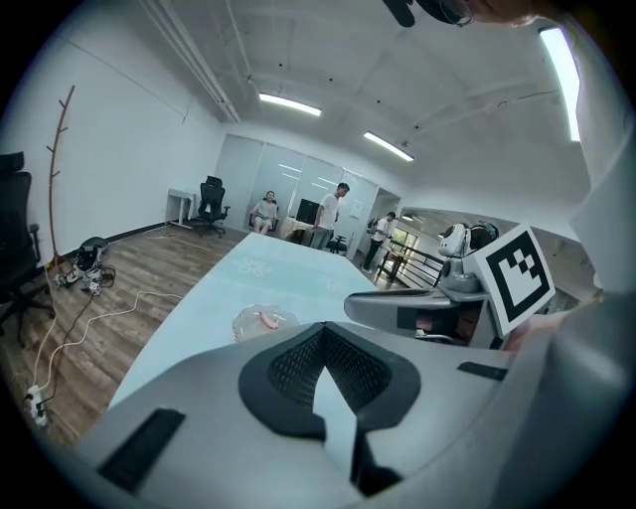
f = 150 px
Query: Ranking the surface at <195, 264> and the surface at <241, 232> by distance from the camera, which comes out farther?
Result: the surface at <241, 232>
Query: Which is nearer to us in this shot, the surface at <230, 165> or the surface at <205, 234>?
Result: the surface at <205, 234>
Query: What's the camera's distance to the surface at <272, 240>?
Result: 3.4 feet
